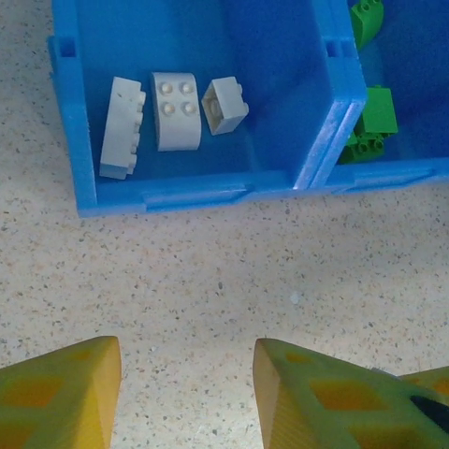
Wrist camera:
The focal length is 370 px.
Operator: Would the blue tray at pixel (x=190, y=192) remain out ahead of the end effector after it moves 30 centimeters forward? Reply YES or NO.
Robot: NO.
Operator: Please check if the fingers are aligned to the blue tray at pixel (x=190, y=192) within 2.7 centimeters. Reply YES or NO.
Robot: YES.
